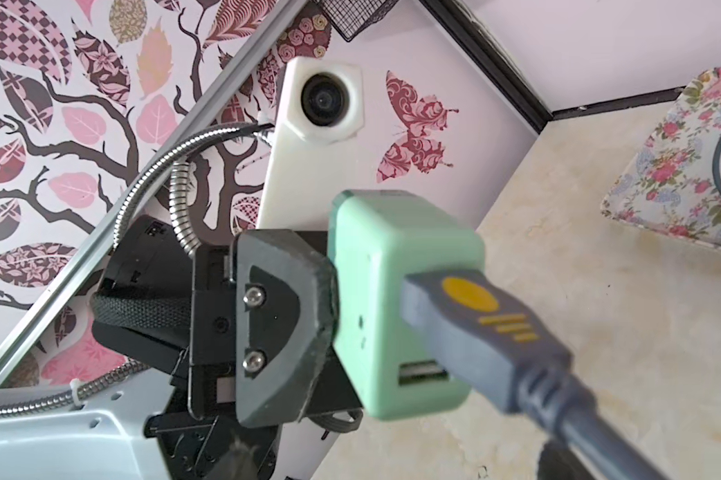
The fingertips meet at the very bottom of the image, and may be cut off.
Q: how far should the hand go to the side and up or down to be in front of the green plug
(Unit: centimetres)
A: 0.2 cm left, 4.2 cm up
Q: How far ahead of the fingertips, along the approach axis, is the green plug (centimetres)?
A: 1.8 cm
